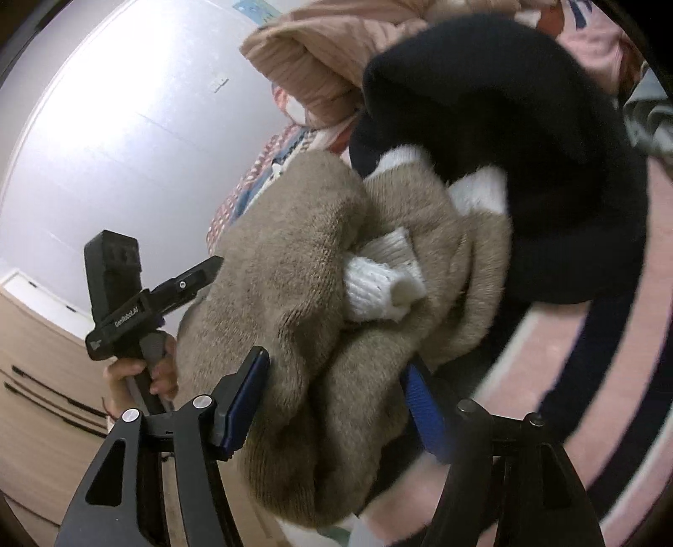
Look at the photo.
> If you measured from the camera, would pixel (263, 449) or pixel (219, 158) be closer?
pixel (263, 449)
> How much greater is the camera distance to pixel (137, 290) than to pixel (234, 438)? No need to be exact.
16 centimeters
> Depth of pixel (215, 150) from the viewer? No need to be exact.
158 centimeters
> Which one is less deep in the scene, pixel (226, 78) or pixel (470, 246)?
pixel (470, 246)
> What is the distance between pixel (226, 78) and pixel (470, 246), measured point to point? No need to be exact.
217 centimeters
